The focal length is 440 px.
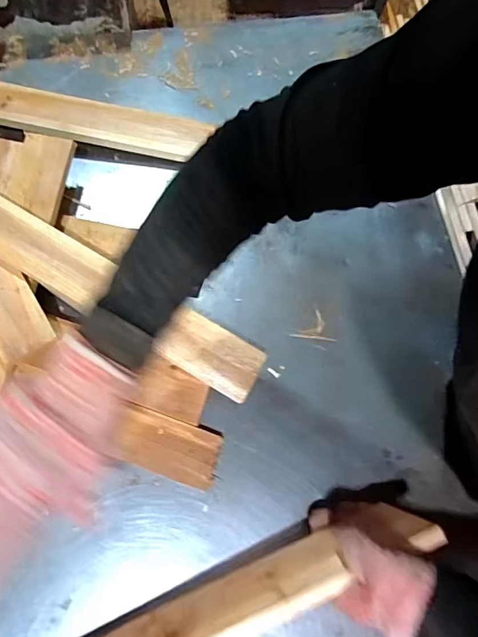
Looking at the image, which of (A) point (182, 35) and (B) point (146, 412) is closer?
(B) point (146, 412)

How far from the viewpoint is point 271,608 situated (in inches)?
14.32

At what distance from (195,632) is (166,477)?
0.140m

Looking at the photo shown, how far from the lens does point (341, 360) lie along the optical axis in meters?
0.531

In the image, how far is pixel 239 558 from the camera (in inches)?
17.01

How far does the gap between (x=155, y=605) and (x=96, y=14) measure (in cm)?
77.7

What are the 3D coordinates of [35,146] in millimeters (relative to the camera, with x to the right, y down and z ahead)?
(-249, -208, 519)

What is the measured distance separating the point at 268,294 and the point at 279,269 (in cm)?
3.5

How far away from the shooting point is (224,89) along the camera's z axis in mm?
654

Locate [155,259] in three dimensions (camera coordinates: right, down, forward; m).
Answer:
(-0.060, -0.041, 0.310)

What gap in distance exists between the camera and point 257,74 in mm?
671

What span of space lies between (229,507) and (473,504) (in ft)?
0.835

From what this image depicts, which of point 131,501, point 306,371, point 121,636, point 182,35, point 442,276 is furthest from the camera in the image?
point 182,35

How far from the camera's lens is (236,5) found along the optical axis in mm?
1642

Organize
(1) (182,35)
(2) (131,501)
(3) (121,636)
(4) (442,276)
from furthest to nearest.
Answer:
(1) (182,35), (4) (442,276), (2) (131,501), (3) (121,636)

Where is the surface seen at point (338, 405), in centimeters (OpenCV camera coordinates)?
(10.8, 9.9, 51.3)

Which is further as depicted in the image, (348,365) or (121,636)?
(348,365)

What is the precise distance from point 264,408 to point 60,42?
2.032 ft

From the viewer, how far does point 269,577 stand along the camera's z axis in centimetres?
39.4

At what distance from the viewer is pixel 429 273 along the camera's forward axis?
1.935ft

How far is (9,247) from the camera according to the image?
45.7 cm

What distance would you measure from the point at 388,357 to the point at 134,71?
0.536 meters

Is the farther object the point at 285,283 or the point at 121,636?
the point at 285,283
